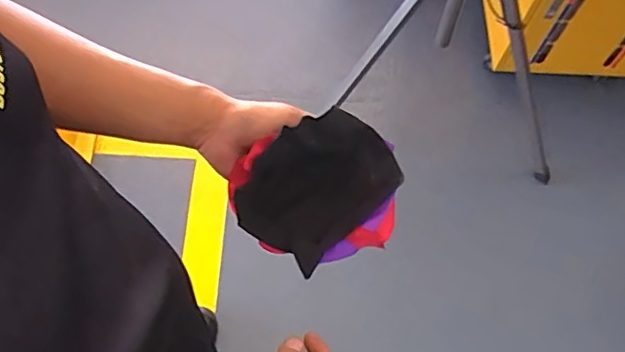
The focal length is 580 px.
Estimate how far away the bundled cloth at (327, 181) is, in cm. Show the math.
Opposite edges: (369, 125), (261, 242)
Real size ≈ 15.4 cm
Size in the image = √((369 − 261)² + (242 − 125)²) = 159 px
Depth = focal length × real size ÷ size in the image = 580 × 15.4 ÷ 159 = 56.2 cm
